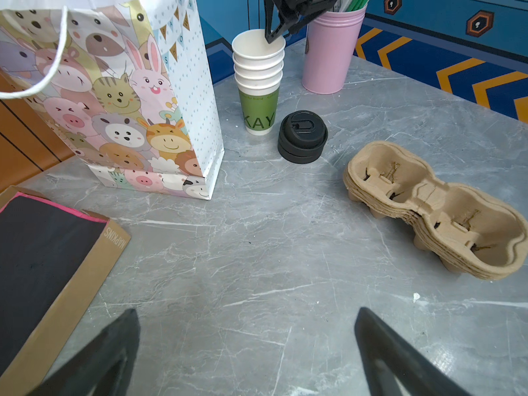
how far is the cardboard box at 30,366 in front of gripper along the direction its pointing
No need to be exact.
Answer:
0.07 metres.
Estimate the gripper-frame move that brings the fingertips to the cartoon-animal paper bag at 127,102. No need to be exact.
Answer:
0.14 metres to the left, 0.06 metres up and 0.20 metres forward.
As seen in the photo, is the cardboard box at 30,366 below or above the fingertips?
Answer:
Below.
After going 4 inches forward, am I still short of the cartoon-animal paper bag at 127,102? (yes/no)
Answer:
Yes.
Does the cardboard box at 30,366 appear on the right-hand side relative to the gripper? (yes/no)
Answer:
No.
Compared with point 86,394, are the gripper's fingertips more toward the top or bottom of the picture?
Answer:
Top.
